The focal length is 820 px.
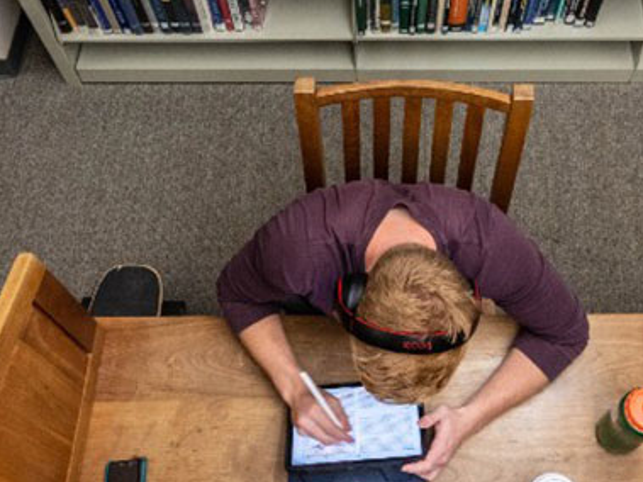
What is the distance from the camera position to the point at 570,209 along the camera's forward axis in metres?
2.27

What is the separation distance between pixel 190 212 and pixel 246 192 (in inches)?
6.5

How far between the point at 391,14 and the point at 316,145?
0.89 m

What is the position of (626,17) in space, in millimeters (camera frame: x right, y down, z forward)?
(886, -649, 2275)

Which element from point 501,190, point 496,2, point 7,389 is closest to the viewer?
point 7,389

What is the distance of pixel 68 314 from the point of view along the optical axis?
1.26m

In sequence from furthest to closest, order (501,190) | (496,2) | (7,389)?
(496,2), (501,190), (7,389)

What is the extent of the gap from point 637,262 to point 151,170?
1403mm

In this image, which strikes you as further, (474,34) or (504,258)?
(474,34)

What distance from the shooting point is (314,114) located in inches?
56.1

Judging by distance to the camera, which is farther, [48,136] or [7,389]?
[48,136]

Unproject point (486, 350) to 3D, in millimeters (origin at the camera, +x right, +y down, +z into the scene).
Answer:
(263, 174, 1297)

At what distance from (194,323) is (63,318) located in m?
0.21

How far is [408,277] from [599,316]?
46 cm

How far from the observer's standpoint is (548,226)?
2249 millimetres

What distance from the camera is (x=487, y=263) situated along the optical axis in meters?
1.24

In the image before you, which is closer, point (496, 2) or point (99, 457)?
point (99, 457)

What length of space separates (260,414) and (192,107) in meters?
1.45

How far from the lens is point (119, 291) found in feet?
6.40

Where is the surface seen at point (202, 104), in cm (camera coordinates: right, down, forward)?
(-36, -42, 254)

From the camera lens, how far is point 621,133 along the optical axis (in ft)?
7.78

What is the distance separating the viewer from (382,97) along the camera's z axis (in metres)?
1.42

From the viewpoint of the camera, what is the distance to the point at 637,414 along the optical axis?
1.09 metres
